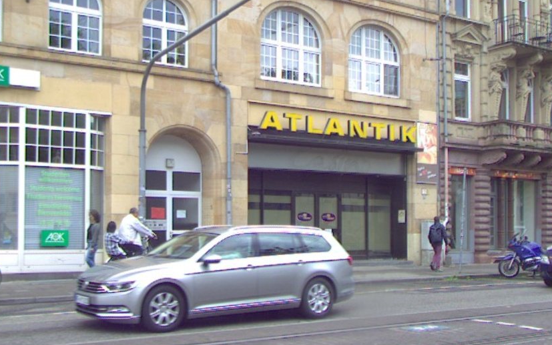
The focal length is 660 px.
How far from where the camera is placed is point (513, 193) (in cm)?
2870

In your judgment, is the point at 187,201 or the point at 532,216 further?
the point at 532,216

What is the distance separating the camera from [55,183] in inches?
622

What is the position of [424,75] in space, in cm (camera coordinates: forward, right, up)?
(2410, 513, 326)

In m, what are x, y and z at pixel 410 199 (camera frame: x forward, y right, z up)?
(23.41, 4.59, -0.94)

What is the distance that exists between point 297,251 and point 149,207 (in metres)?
8.62

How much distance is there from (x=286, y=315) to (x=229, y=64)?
33.7ft

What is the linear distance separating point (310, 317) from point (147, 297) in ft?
7.69

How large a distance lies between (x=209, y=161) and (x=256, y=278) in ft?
30.1

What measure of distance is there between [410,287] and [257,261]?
6.31 meters

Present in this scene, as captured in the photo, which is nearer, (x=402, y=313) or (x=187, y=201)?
(x=402, y=313)

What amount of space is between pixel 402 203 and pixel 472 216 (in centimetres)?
341

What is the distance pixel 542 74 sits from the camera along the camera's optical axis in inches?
1089

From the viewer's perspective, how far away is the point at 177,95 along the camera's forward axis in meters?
18.0

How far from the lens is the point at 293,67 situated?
23.5 meters

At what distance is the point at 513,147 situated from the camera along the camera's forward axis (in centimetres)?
2554

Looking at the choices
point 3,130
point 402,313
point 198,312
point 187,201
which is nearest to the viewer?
point 198,312

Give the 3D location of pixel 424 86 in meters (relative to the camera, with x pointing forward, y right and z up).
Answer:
(24.09, 5.13, 2.88)

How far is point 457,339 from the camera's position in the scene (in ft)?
26.0

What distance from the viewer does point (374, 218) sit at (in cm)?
2372

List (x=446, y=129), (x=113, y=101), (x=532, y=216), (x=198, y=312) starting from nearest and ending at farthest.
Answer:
(x=198, y=312) < (x=113, y=101) < (x=446, y=129) < (x=532, y=216)

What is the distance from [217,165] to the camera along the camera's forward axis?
18.6 meters

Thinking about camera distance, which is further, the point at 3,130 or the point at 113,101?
the point at 113,101
